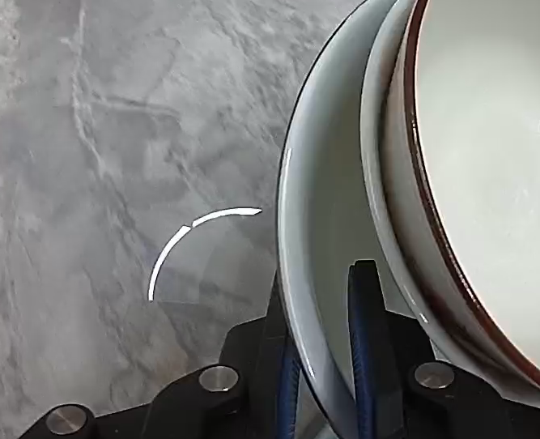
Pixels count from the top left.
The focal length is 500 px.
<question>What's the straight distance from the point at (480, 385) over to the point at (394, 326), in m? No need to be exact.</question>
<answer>0.02 metres</answer>
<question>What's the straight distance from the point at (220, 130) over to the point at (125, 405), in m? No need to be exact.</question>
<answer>0.15 metres</answer>
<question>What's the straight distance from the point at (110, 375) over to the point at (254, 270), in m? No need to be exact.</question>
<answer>0.09 metres</answer>
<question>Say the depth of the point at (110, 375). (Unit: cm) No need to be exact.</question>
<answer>22 centimetres</answer>
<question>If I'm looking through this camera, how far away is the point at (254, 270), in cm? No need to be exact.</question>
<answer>25 centimetres</answer>
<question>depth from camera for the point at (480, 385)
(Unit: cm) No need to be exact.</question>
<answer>7 centimetres</answer>
